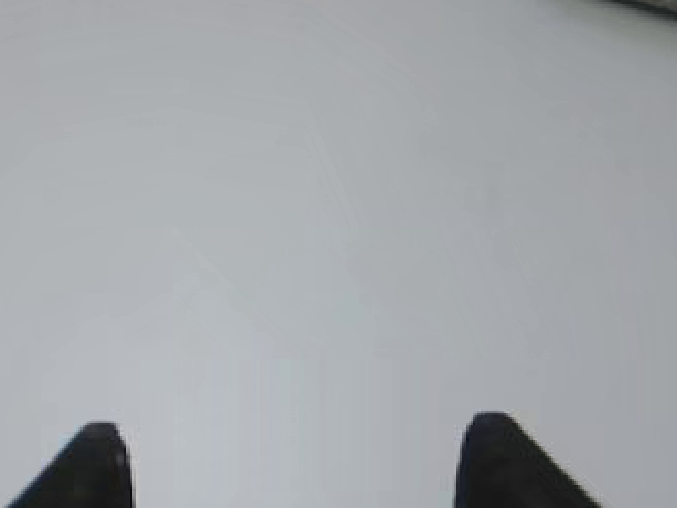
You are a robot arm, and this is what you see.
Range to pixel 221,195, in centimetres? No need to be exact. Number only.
42

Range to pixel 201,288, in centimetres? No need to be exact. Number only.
39

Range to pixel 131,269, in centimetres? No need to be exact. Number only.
40

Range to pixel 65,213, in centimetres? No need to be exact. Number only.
41

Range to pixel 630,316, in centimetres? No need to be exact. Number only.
39

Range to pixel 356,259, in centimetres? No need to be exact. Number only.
40

